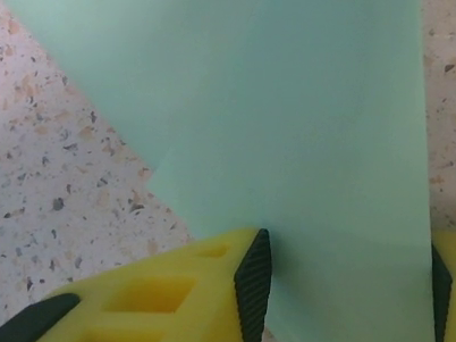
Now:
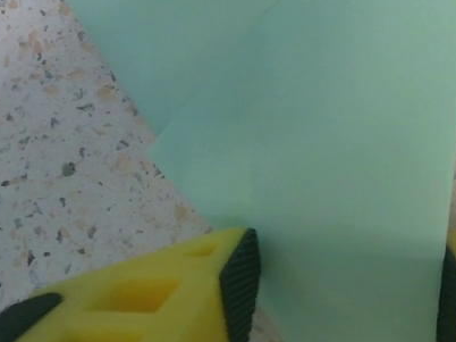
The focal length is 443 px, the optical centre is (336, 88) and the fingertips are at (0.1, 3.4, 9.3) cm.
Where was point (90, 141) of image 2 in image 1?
[75, 178]
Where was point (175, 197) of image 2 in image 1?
[147, 232]
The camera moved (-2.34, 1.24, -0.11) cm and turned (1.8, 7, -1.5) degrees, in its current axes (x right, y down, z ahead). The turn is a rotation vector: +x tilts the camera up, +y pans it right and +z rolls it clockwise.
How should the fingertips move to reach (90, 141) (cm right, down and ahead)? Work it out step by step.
Match in image 1: (75, 178)
Lens distortion: small
With the camera's turn undone = (75, 178) rotated by (-1.8, -7, 1.5) degrees = (-9, 193)
Disparity in x = -9 - 90 = -99 px
Pixels from centre = -9 - 336 = -345 px
Depth = (focal length * move right - pixels from centre * move ahead) / disparity = (443 * (-2.34) - (-345) * (-0.11)) / (-99) = (-1036.62 - 37.95) / (-99) = -1074.57 / (-99) = 10.9 cm
Right of the camera = (x - centre x) * depth / focal length = (90 - 336) * 10.9 / 443 = -6.1 cm
Down from the camera = (y - centre y) * depth / focal length = (141 - 88) * 10.9 / 443 = 1.3 cm
Offset = (right, down, depth) - fingertips = (-6.1, 1.3, 10.9) - (0.1, 3.4, 9.3) = (-6.2, -2.1, 1.6) cm
Between the fingers? no
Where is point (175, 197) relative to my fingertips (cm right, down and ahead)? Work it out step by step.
Match in image 1: (147, 232)
Lens distortion: small
With the camera's turn undone = (147, 232) rotated by (-1.8, -7, 1.5) degrees = (72, 251)
Disparity in x = 72 - 175 = -103 px
Pixels from centre = 72 - 336 = -264 px
Depth = (focal length * move right - pixels from centre * move ahead) / disparity = (443 * (-2.34) - (-264) * (-0.11)) / (-103) = (-1036.62 - 29.04) / (-103) = -1065.66 / (-103) = 10.3 cm
Right of the camera = (x - centre x) * depth / focal length = (175 - 336) * 10.3 / 443 = -3.7 cm
Down from the camera = (y - centre y) * depth / focal length = (197 - 88) * 10.3 / 443 = 2.5 cm
Offset = (right, down, depth) - fingertips = (-3.7, 2.5, 10.3) - (0.1, 3.4, 9.3) = (-3.8, -0.9, 1.0) cm
Between the fingers? maybe
